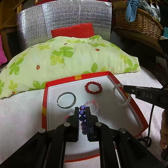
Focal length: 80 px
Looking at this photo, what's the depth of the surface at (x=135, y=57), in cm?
38.5 cm
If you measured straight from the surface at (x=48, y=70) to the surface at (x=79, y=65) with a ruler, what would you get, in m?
0.120 m
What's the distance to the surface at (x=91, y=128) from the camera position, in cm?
7.1 cm
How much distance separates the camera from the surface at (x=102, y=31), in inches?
28.0 in
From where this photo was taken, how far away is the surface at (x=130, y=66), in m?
0.353 m
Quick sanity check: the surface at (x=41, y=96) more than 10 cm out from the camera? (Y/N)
Y
